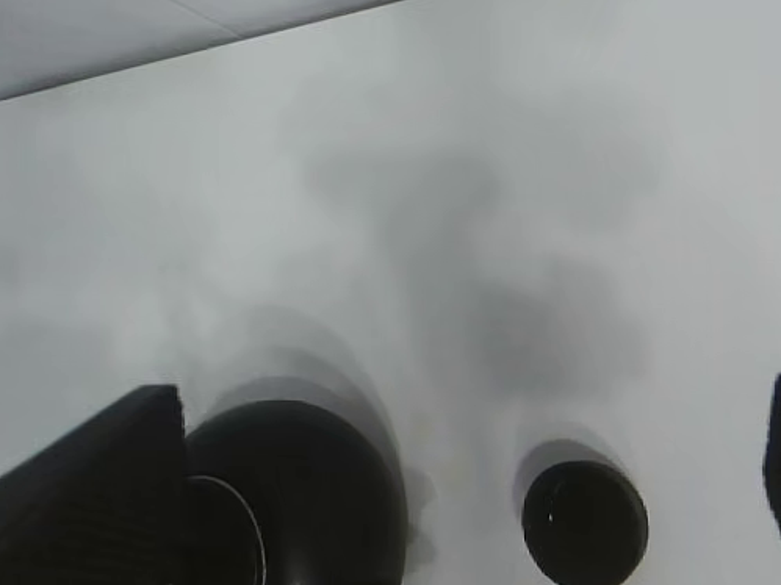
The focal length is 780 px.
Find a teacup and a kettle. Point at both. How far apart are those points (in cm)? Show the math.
Teacup: at (584, 524), depth ≈ 33.2 cm
Kettle: at (291, 515), depth ≈ 31.8 cm
Difference in the image plane ≈ 12.1 cm
Depth difference = 33.2 - 31.8 = 1.4 cm
Distance = sqrt(difference in the image plane^2 + depth difference^2) = sqrt(12.1^2 + 1.4^2) = 12.2 cm
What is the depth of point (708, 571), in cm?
32.3
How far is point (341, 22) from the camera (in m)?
0.456
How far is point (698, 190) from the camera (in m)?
0.351
